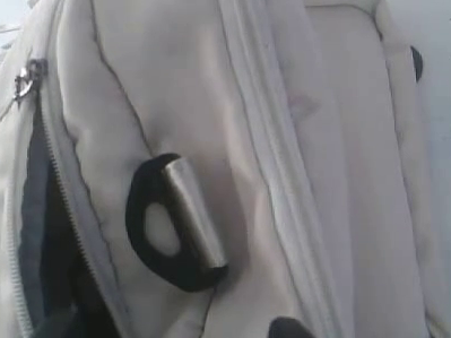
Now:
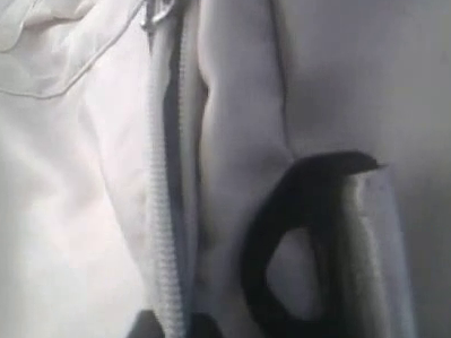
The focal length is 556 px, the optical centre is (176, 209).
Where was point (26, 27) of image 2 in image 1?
out of view
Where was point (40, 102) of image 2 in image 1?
out of view
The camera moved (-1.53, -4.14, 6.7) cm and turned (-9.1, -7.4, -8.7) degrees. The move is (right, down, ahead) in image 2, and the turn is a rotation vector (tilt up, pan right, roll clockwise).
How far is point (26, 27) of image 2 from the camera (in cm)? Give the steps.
Same point in image 1: out of view, so can't triangulate
Depth by eye ≈ 39.1 cm
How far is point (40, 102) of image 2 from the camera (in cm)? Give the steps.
Same point in image 1: out of view, so can't triangulate
Depth by eye ≈ 32.6 cm
